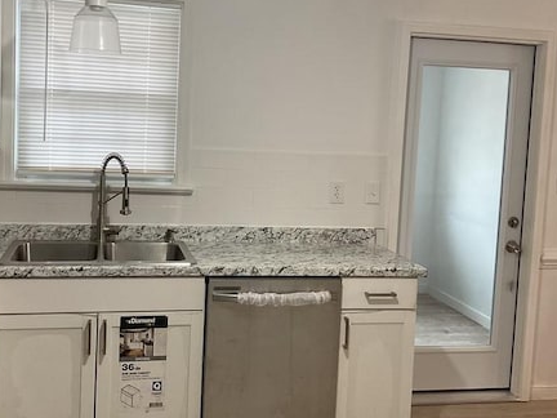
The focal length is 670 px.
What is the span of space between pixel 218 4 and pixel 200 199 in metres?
0.95

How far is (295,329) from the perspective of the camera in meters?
2.84

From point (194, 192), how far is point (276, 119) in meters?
0.55

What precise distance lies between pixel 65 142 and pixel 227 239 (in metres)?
0.91

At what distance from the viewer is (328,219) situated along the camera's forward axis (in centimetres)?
345

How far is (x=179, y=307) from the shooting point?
274 centimetres

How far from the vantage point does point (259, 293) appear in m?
2.77

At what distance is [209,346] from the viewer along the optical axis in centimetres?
277

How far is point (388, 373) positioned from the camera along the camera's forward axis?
3011mm

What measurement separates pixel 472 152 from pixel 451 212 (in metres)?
0.34

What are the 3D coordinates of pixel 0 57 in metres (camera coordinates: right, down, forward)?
(-1.26, -0.69, 2.95)

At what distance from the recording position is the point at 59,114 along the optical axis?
3085 mm

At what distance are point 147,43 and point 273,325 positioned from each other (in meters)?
1.44

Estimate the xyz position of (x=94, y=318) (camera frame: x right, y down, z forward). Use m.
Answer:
(-0.73, 0.43, 2.65)

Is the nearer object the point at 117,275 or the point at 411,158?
the point at 117,275

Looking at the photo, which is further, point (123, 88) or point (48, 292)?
point (123, 88)

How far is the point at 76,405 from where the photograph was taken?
8.87 feet

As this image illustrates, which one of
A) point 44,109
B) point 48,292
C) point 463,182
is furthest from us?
point 463,182

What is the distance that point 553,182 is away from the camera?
145 inches

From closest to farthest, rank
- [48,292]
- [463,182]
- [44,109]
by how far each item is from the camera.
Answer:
[48,292] → [44,109] → [463,182]

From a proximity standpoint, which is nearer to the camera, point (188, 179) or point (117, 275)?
point (117, 275)

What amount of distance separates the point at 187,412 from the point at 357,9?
2059 mm

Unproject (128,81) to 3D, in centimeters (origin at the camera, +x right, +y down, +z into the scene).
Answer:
(-72, -61, 314)
